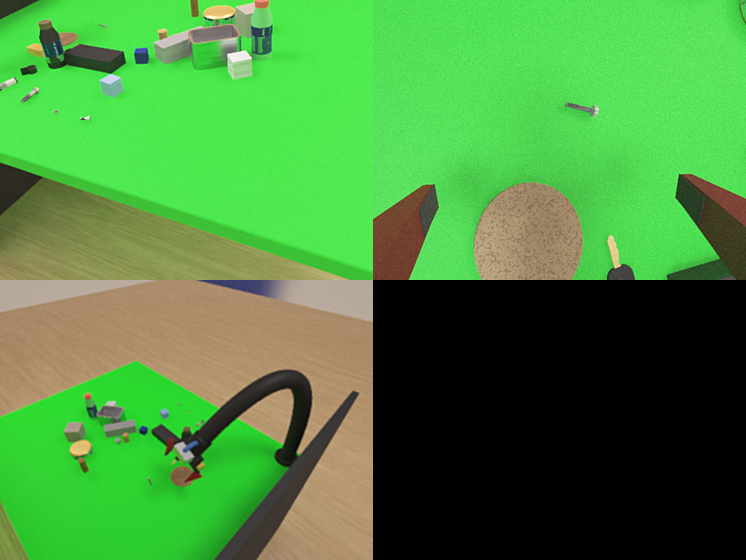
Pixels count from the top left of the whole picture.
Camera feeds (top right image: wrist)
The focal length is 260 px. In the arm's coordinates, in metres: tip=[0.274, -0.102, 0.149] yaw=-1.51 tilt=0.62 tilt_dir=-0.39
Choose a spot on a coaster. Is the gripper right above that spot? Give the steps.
Coaster: pixel (528, 238)
Where the gripper would land if lowered vertically: (506, 182)
Offset right in the image ≈ 0.016 m
Offset up in the image ≈ -0.043 m
Image right, in the arm's axes = (cos(yaw), sin(yaw)) = (cos(-1.51), sin(-1.51)) = (0.061, -0.998)
Image up, in the arm's axes = (-sin(yaw), cos(yaw)) = (0.998, 0.061)
Move = offset right × image right + offset up × image up = 0.016 × (0.061, -0.998) + (-0.043) × (0.998, 0.061) = (-0.042, -0.019) m
Goal = tip + move = (0.274, -0.102) + (-0.042, -0.019) = (0.232, -0.121) m
Distance to move = √((-0.042)² + (-0.019)²) = 0.046 m
Lined up (within 0.02 m)? 0.046 ≥ 0.02, so no
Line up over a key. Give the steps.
Key: pixel (618, 270)
Where the gripper would land if lowered vertically: (506, 182)
Offset right in the image ≈ 0.096 m
Offset up in the image ≈ -0.077 m
Image right, in the arm's axes = (cos(yaw), sin(yaw)) = (cos(-1.51), sin(-1.51)) = (0.061, -0.998)
Image up, in the arm's axes = (-sin(yaw), cos(yaw)) = (0.998, 0.061)
Move = offset right × image right + offset up × image up = 0.096 × (0.061, -0.998) + (-0.077) × (0.998, 0.061) = (-0.071, -0.101) m
Goal = tip + move = (0.274, -0.102) + (-0.071, -0.101) = (0.203, -0.203) m
Distance to move = √((-0.071)² + (-0.101)²) = 0.123 m
Lined up before moving (within 0.02 m)? 0.123 ≥ 0.02, so no
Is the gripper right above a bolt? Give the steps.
Bolt: pixel (583, 108)
Where the gripper would land if lowered vertically: (506, 182)
Offset right in the image ≈ 0.074 m
Offset up in the image ≈ 0.064 m
Image right, in the arm's axes = (cos(yaw), sin(yaw)) = (cos(-1.51), sin(-1.51)) = (0.061, -0.998)
Image up, in the arm's axes = (-sin(yaw), cos(yaw)) = (0.998, 0.061)
Move = offset right × image right + offset up × image up = 0.074 × (0.061, -0.998) + 0.064 × (0.998, 0.061) = (0.068, -0.070) m
Goal = tip + move = (0.274, -0.102) + (0.068, -0.070) = (0.342, -0.172) m
Distance to move = √(0.068² + (-0.070)²) = 0.098 m
Lined up (within 0.02 m)? 0.098 ≥ 0.02, so no
